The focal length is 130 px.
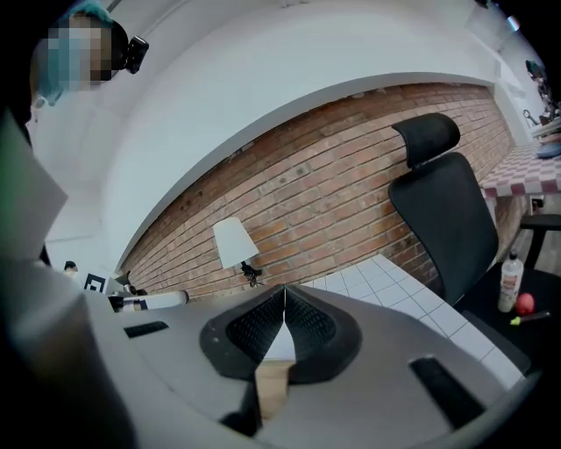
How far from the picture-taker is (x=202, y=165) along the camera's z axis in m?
0.54

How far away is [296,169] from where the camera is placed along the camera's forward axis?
1.815 ft

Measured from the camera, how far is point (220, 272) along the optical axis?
26.68 inches

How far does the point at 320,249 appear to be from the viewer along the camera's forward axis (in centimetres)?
54.9

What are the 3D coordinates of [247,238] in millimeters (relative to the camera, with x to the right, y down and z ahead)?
(-147, 68, 515)

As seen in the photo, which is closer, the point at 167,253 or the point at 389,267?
the point at 389,267

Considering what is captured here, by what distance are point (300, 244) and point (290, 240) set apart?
0.04 m

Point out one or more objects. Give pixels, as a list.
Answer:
- tan dish (274,379)

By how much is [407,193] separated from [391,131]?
33.5 centimetres

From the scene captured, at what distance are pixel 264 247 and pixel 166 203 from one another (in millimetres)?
679

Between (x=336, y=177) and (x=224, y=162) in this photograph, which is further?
(x=224, y=162)

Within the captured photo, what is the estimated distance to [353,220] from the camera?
51.2cm

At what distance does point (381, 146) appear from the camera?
0.46 m

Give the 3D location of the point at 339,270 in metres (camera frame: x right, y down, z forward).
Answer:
(0.240, 0.215, 0.534)

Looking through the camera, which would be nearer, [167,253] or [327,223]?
[327,223]

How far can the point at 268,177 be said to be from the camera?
58.3 centimetres

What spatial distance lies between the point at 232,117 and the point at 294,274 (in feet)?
2.44

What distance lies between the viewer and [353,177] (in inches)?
19.76
